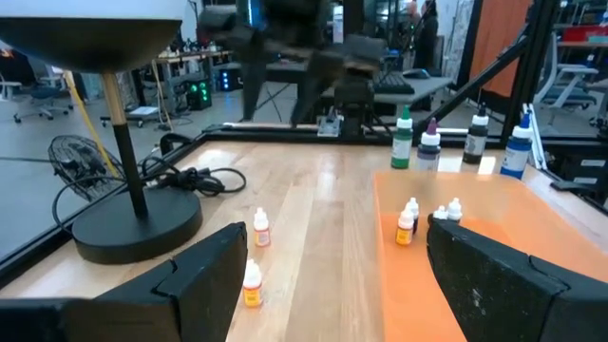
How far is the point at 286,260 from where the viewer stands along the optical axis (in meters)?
0.357

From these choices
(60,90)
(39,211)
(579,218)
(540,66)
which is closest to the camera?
(579,218)

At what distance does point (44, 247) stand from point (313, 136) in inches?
21.71

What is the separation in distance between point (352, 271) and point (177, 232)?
21.5 cm

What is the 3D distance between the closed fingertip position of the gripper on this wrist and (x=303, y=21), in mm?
241

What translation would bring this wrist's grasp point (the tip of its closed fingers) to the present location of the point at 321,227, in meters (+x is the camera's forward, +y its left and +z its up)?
(0.309, -0.010, -0.054)

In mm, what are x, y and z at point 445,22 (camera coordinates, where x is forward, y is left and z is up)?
(3962, -1800, 1971)

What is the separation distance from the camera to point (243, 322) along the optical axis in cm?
27.8

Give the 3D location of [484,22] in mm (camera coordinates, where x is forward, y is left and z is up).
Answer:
(3561, -2088, 1775)

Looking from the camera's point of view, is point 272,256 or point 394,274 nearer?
point 394,274

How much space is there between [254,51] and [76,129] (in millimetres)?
4508

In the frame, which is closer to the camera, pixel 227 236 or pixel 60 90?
pixel 227 236

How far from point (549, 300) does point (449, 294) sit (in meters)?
0.036

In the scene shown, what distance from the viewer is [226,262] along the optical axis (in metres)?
0.084

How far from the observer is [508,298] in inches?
2.67

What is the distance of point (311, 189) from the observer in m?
0.528

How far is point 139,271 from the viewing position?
0.340 meters

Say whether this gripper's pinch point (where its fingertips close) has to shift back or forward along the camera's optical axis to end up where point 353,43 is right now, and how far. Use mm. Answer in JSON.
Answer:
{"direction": "forward", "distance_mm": 179}

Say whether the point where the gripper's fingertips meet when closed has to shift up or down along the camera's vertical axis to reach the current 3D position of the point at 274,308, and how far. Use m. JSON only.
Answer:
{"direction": "down", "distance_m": 0.109}

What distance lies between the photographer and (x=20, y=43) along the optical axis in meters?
0.261

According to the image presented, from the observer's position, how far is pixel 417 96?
3.264ft

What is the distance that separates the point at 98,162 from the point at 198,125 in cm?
174.7

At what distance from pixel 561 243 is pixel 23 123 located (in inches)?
219.74

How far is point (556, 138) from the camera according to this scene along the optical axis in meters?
0.710

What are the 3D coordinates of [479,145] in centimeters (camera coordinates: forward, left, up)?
(60.3, -34.1, 5.6)

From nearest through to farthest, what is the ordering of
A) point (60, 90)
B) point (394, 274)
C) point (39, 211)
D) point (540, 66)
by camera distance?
point (394, 274) < point (540, 66) < point (39, 211) < point (60, 90)

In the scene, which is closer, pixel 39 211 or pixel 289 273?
pixel 289 273
